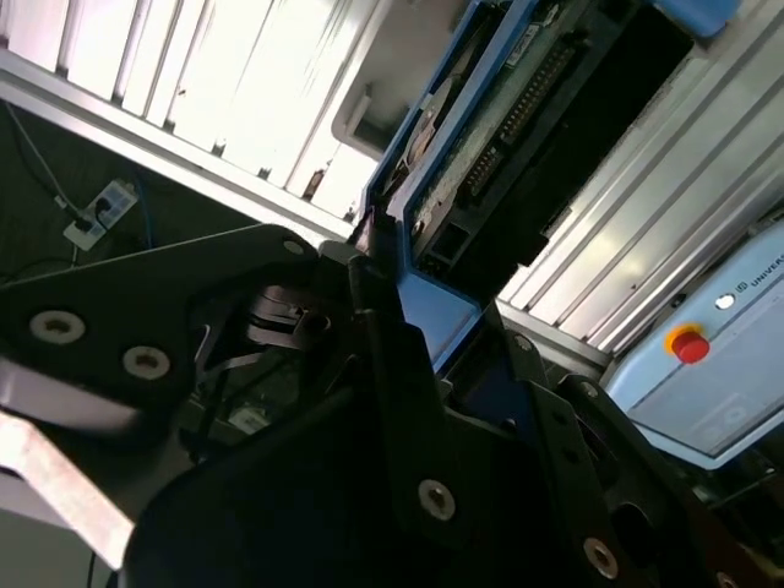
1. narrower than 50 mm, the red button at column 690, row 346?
yes
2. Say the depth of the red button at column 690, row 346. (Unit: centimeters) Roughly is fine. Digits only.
44
